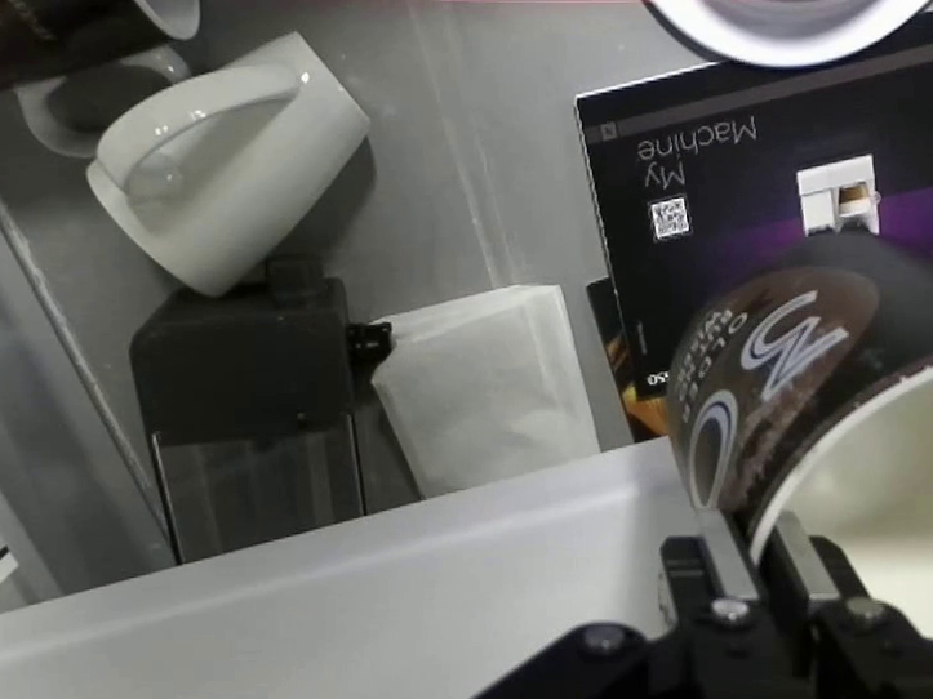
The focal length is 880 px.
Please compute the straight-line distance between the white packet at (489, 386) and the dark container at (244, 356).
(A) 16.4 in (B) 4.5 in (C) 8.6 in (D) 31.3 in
(B)
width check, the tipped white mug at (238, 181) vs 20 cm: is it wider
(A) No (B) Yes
(A)
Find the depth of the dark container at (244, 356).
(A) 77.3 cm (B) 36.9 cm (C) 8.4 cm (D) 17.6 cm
(B)
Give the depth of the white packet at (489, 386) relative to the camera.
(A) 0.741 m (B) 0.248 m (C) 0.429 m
(C)
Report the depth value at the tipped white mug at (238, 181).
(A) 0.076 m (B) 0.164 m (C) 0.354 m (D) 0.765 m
(C)
